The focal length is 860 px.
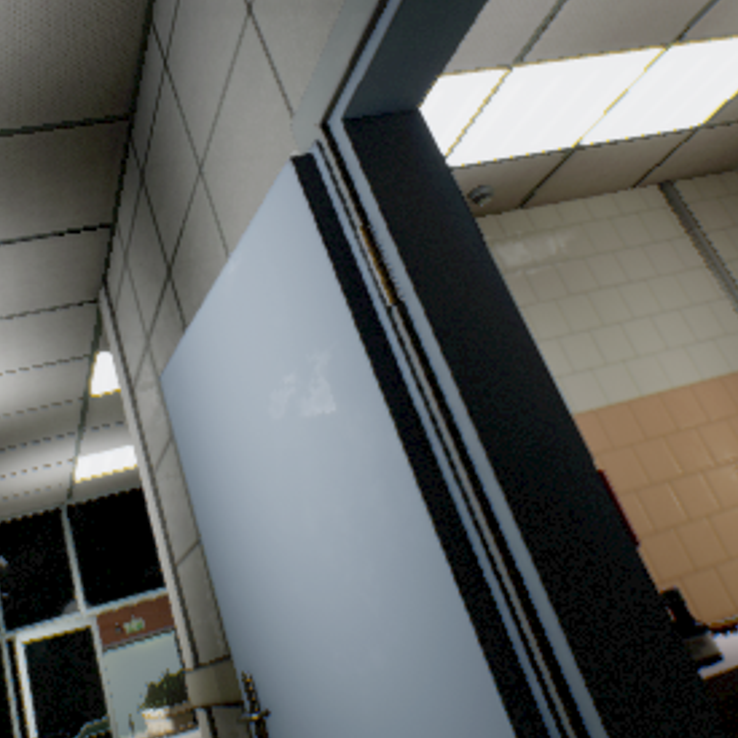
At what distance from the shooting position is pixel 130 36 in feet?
10.1

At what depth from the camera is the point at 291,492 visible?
2267 millimetres

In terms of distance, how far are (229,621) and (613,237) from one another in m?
4.68

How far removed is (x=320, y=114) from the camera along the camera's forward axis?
1.89 metres

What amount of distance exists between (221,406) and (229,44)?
3.53 ft

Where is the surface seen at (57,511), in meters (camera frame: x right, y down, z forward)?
(-3.82, 1.70, 10.48)

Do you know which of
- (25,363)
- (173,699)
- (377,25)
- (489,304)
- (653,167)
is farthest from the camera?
(173,699)

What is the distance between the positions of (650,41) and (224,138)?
305 cm

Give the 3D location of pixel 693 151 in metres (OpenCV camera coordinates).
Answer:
(2.25, -1.61, 6.55)

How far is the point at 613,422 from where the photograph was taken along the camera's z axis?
6.05 m

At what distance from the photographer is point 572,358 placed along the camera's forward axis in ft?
20.1

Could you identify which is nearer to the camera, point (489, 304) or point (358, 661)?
point (489, 304)

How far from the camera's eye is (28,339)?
5526 mm

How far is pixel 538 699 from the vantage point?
1.69 metres

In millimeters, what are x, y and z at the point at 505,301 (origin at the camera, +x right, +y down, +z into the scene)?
(258, -150, 1834)

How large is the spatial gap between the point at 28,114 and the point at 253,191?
4.76 ft

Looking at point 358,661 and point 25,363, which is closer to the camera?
point 358,661

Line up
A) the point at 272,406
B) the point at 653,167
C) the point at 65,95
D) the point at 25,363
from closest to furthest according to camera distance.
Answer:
the point at 272,406 → the point at 65,95 → the point at 25,363 → the point at 653,167

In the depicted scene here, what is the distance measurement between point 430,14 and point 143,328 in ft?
10.0

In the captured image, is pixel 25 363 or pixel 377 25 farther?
pixel 25 363

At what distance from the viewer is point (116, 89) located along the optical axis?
11.0 ft

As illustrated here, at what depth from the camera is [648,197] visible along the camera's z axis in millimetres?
6889

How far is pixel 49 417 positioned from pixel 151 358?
3.42m
